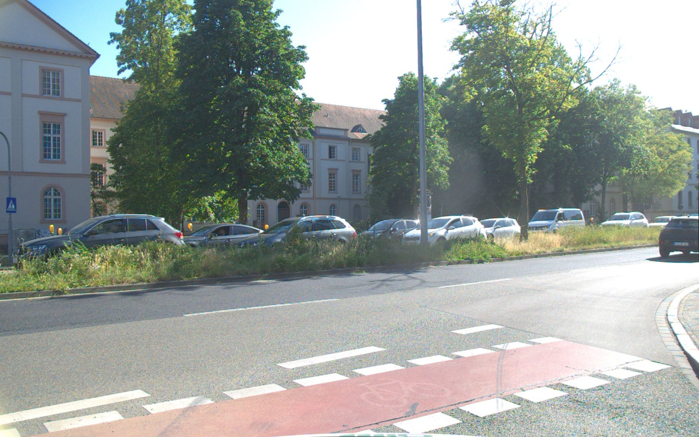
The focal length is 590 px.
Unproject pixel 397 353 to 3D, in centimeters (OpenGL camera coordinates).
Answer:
(50, -154, -685)

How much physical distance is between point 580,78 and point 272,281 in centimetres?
1398

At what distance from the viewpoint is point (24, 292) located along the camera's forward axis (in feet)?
36.7

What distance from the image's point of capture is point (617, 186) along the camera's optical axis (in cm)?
7571

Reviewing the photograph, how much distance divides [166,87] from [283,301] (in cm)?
3721

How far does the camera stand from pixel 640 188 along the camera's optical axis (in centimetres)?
6904

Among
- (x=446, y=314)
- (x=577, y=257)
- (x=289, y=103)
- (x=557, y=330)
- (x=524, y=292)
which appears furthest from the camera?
(x=289, y=103)

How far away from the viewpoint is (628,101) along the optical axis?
61.0 meters

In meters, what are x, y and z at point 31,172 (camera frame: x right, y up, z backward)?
(-21.15, 2.65, -38.41)

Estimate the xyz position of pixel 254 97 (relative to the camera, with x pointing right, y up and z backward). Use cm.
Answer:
(-581, 650, -3401)

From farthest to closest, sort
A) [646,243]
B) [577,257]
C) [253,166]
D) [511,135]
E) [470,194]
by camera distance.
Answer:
[470,194] > [253,166] > [646,243] > [511,135] > [577,257]

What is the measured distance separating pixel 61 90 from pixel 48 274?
31.8 meters

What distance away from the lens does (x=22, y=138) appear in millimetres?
38108

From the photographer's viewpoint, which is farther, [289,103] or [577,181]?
[577,181]

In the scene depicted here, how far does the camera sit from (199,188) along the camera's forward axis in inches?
1406

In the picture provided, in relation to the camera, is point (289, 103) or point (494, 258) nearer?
point (494, 258)

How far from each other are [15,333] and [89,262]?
5.26 m

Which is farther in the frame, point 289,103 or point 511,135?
point 289,103

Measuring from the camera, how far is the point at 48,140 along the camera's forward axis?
42.8 meters

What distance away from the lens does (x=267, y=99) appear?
3536 cm

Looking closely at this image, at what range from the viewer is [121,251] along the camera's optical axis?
13354 millimetres

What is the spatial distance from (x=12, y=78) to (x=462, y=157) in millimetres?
38348

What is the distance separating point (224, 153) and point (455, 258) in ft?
70.8
